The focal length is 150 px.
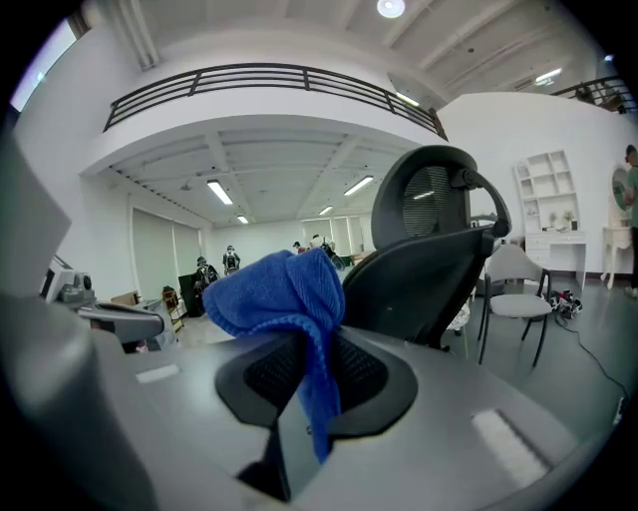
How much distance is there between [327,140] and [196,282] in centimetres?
417.7

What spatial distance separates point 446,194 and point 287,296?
0.293 metres

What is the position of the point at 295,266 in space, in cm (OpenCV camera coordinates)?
(-1.7, 1.0, 10.0)

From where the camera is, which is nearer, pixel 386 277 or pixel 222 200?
pixel 386 277

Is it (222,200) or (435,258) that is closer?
(435,258)

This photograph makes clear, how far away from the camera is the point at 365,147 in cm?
232.5

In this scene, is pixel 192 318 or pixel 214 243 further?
pixel 214 243

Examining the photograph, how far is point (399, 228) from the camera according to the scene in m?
0.214

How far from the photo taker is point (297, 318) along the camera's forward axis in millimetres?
94

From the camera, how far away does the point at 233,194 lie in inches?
128.60

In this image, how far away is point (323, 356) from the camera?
0.094m

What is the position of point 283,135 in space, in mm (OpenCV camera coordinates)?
(-538, -1666, 1802)

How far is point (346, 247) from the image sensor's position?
5.930 metres

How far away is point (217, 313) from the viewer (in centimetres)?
9.3

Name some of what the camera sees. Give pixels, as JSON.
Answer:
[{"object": "white chair", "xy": [512, 289]}]

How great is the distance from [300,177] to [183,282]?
3823 millimetres

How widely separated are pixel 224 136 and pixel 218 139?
9.6cm

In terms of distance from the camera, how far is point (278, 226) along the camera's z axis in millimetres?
5618
